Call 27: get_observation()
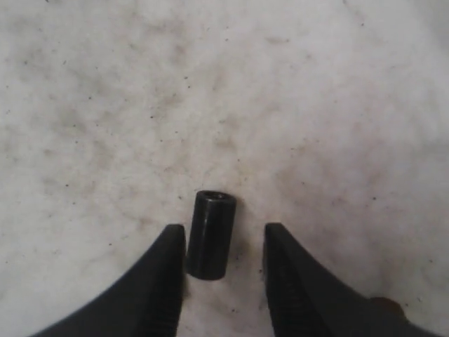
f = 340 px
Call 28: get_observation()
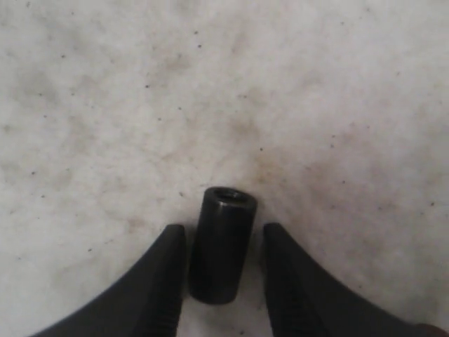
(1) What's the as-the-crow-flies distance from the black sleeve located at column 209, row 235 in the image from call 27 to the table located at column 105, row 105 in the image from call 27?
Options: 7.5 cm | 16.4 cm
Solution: 7.5 cm
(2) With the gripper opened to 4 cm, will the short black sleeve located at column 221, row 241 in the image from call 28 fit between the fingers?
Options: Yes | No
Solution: Yes
